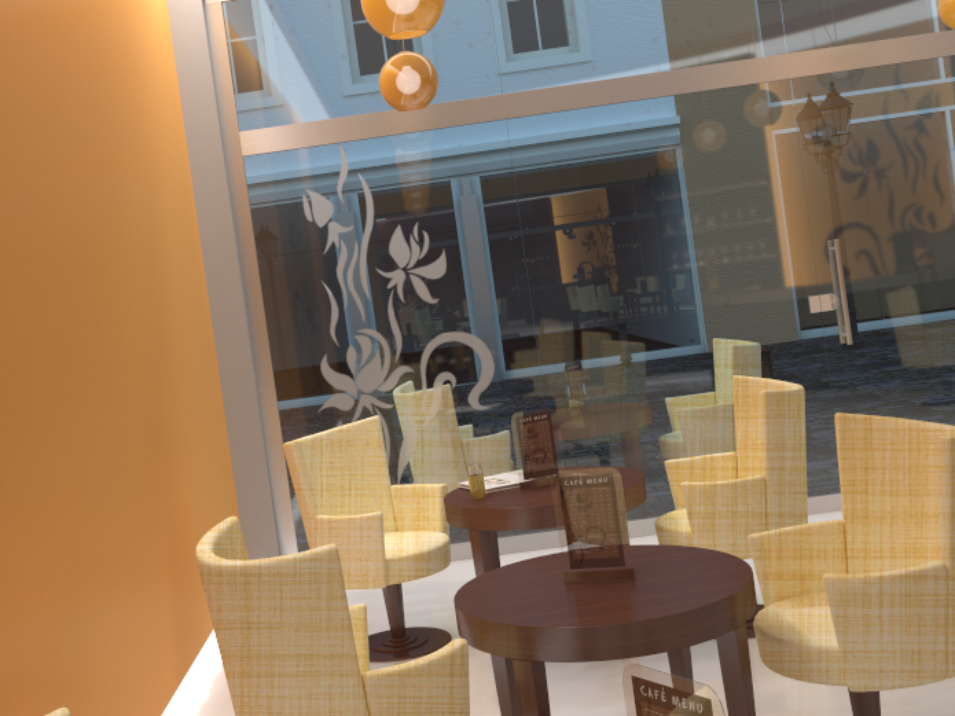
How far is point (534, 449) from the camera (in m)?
5.286
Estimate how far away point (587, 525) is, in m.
3.584
